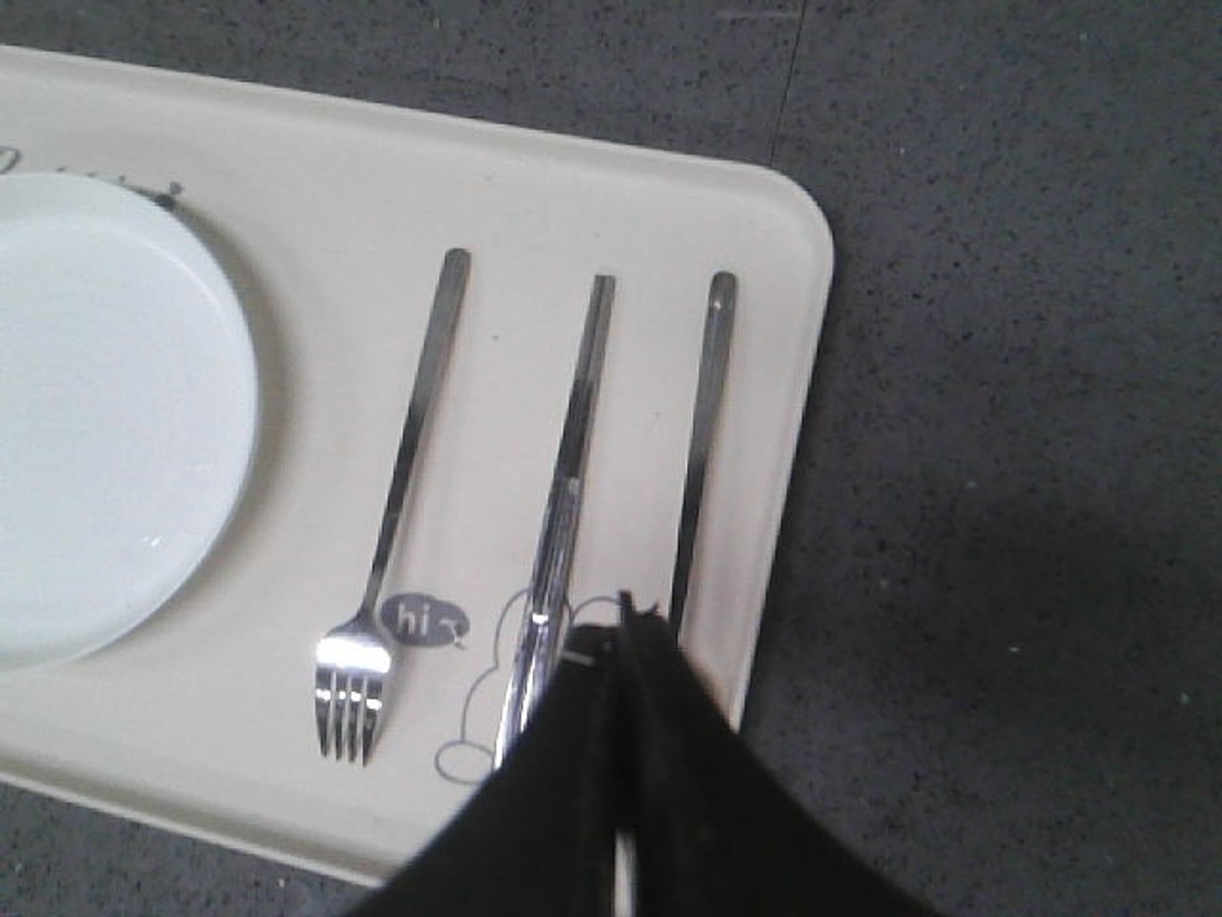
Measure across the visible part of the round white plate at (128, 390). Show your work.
Physical size ~ 15.4 cm
Opposite edges: (128, 191), (128, 629)
Size in pixels = 629 - 191 = 438 px
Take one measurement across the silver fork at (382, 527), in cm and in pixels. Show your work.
Physical size ~ 17.9 cm
Opposite edges: (331, 751), (446, 253)
Size in pixels = sqrt((446 - 331)**2 + (751 - 253)**2) = 511 px
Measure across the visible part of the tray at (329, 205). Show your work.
Physical size ~ 26.3 cm
Opposite edges: (300, 864), (423, 113)
Size in pixels = sqrt((423 - 300)**2 + (864 - 113)**2) = 761 px
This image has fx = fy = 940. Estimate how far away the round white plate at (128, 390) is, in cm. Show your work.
Depth = focal length * physical size / size in pixels = 940 * 15.4 / 438 = 33.1 cm
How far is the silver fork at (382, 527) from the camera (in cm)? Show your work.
Depth = focal length * physical size / size in pixels = 940 * 17.9 / 511 = 32.9 cm
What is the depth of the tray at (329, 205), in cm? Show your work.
Depth = focal length * physical size / size in pixels = 940 * 26.3 / 761 = 32.5 cm
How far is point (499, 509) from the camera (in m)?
0.329
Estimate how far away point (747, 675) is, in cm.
30.4
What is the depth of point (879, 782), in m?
0.303
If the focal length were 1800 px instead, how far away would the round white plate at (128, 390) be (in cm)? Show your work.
Depth = focal length * physical size / size in pixels = 1800 * 15.4 / 438 = 63.3 cm
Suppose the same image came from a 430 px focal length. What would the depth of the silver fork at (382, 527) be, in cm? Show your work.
Depth = focal length * physical size / size in pixels = 430 * 17.9 / 511 = 15.1 cm
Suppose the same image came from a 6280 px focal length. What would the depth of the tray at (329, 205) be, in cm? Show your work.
Depth = focal length * physical size / size in pixels = 6280 * 26.3 / 761 = 217.0 cm
